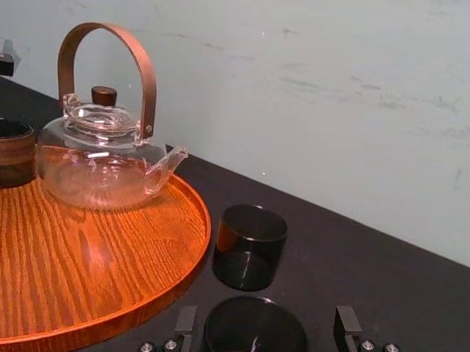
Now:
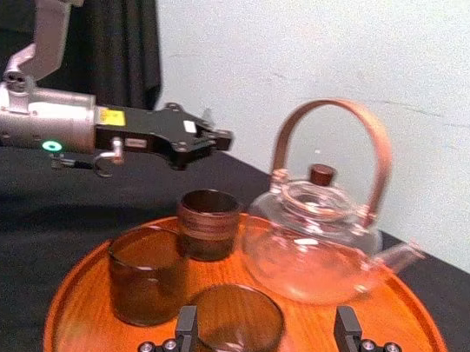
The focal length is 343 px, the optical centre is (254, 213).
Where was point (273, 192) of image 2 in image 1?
[65, 116]
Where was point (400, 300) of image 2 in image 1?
[191, 201]
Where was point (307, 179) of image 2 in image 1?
[92, 100]
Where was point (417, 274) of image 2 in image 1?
[212, 183]
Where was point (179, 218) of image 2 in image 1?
out of view
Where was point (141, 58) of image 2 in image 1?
out of view
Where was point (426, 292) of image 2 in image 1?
[216, 195]
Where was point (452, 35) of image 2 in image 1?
out of view
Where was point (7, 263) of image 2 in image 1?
out of view
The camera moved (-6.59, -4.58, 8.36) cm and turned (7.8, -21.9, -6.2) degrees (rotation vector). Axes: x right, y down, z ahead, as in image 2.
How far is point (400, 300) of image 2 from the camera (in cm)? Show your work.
In image 1: (191, 201)
Lens distortion: small
With the camera's turn undone = (191, 201) rotated by (-7.8, 21.9, 6.2) degrees = (323, 249)
Disparity in x = 323 - 400 = -77 px
Pixels from centre = 323 - 254 = 69 px
Depth = (focal length * move right - pixels from centre * move ahead) / disparity = (343 * (-6.59) - 69 * 8.36) / (-77) = (-2260.37 - 576.84) / (-77) = -2837.21 / (-77) = 36.8 cm
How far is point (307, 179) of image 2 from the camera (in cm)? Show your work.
In image 1: (92, 100)
Lens distortion: small
With the camera's turn undone = (92, 100) rotated by (-7.8, 21.9, 6.2) degrees = (245, 150)
Disparity in x = 245 - 307 = -62 px
Pixels from centre = 245 - 254 = -9 px
Depth = (focal length * move right - pixels from centre * move ahead) / disparity = (343 * (-6.59) - (-9) * 8.36) / (-62) = (-2260.37 - (-75.24)) / (-62) = -2185.13 / (-62) = 35.2 cm
